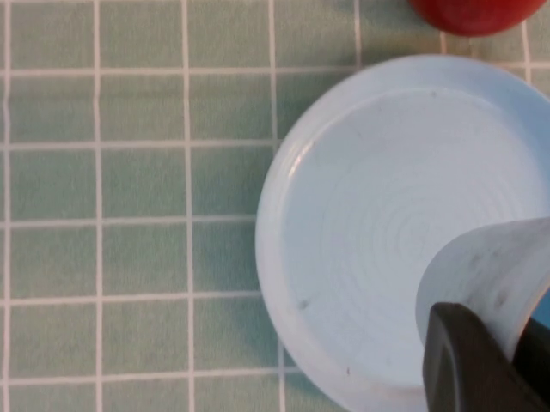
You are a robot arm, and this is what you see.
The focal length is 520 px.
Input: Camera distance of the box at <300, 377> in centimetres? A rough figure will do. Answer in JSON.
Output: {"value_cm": null}
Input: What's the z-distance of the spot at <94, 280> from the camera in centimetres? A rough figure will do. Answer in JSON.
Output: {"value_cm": 30}
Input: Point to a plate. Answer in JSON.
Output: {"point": [378, 231]}
